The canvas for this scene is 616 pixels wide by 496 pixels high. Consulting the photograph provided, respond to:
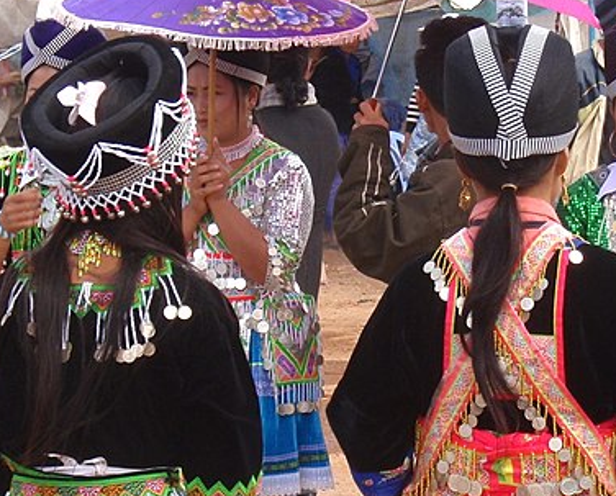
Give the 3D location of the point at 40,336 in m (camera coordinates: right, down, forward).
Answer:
(-0.50, 0.17, 3.32)

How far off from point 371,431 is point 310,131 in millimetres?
3799

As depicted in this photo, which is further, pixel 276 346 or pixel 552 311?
pixel 276 346

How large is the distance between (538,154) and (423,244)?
4.18ft

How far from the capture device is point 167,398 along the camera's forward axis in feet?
11.0

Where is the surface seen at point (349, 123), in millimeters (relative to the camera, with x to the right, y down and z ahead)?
(362, -1075, 15208)

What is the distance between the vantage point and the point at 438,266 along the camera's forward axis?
11.4ft

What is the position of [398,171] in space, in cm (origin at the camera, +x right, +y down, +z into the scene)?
(25, -22, 492)

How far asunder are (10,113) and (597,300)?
42.8 ft

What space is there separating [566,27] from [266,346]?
384 inches

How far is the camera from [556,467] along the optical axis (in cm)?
341

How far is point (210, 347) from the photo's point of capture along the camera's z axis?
334 cm

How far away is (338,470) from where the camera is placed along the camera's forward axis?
28.1 feet

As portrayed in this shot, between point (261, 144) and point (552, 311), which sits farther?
point (261, 144)

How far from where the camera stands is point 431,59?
4466 mm

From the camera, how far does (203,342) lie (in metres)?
3.33

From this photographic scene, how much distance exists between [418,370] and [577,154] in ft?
29.3

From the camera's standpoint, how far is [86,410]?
3.29 metres

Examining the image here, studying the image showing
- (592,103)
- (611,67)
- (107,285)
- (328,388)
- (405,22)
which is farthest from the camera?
(405,22)

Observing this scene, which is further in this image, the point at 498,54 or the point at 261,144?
the point at 261,144

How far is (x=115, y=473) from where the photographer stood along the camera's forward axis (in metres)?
3.35

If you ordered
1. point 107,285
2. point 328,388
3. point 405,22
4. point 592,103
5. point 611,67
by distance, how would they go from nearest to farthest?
point 107,285 → point 611,67 → point 328,388 → point 592,103 → point 405,22

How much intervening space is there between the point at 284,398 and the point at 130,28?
1176 mm
